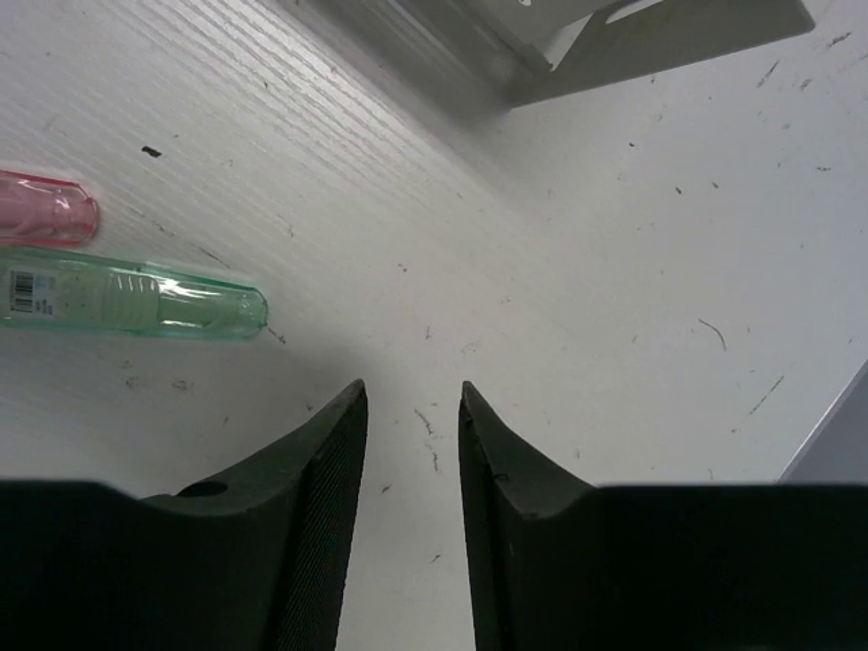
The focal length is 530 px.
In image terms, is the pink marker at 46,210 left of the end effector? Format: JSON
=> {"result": true}
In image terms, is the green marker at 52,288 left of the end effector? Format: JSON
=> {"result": true}
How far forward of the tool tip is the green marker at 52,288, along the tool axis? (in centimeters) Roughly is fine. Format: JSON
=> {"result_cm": 4}
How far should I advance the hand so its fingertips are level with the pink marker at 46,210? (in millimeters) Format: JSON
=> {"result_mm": 53}
